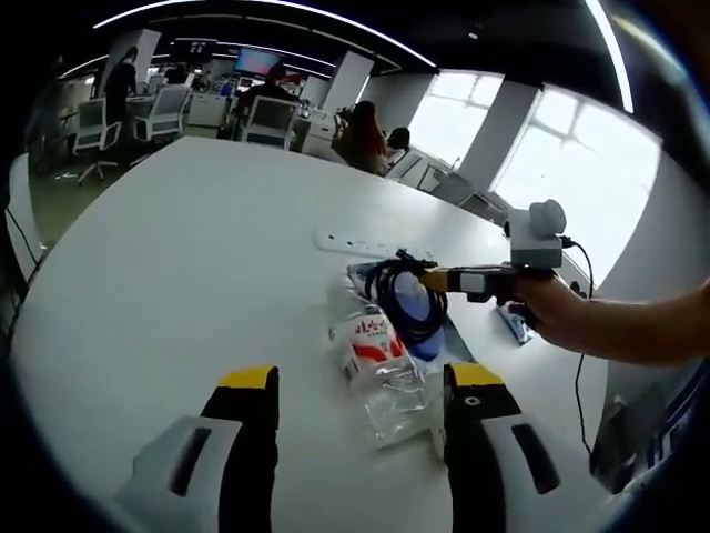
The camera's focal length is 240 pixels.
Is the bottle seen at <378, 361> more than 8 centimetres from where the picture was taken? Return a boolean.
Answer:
True
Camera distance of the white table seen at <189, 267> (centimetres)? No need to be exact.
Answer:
Roughly 22 centimetres.
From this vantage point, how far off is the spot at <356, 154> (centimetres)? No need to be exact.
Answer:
Roughly 174 centimetres.
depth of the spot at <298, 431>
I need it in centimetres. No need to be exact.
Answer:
Roughly 15 centimetres.
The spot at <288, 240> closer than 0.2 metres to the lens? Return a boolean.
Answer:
False
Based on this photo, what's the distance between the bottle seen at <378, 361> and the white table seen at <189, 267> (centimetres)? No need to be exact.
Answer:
Roughly 23 centimetres.
